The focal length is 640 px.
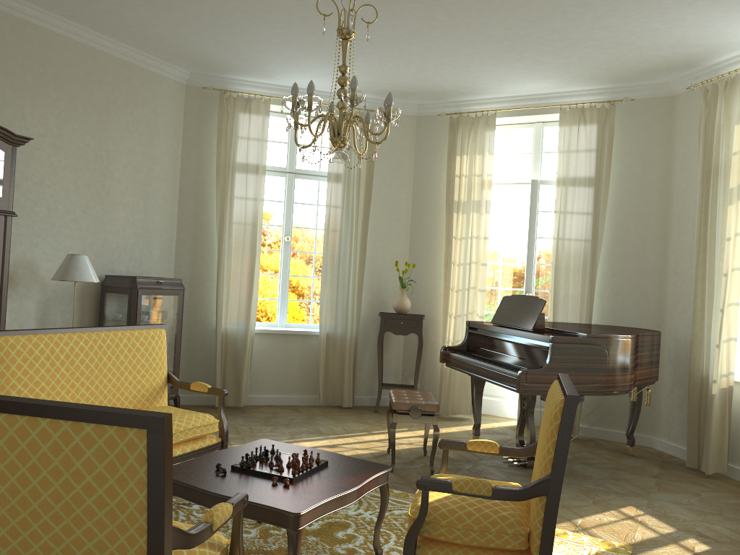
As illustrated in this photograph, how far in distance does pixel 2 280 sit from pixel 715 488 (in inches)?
226

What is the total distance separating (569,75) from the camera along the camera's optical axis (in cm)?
627

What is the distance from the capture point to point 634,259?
649 cm

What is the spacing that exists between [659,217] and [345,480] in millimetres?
4706

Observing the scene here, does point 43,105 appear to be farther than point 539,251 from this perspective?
No

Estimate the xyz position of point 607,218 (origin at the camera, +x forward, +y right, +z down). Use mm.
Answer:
(6631, 2456, -609)

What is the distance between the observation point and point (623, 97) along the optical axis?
658cm

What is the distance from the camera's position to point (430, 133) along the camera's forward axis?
7631 mm

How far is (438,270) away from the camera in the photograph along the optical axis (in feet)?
24.7

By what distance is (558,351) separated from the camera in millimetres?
4653

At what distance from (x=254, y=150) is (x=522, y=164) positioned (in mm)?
3060

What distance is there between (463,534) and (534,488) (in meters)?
0.35

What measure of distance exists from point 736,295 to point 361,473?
3.77 metres

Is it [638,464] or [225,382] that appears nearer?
[638,464]

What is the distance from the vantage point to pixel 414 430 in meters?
6.46

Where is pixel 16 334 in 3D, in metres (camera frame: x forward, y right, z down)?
(3.52, -1.94, 0.31)

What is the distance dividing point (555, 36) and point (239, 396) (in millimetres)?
4692

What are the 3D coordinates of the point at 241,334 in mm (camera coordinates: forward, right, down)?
(6928, -1395, 613)

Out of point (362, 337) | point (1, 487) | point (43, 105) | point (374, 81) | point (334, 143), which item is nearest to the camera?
point (1, 487)

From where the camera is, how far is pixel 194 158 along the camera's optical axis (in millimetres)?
7020

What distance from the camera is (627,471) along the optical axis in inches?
213

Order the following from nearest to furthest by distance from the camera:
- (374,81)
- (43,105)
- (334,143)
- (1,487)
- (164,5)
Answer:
(1,487) < (334,143) < (164,5) < (43,105) < (374,81)

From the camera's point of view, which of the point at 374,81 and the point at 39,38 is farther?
the point at 374,81
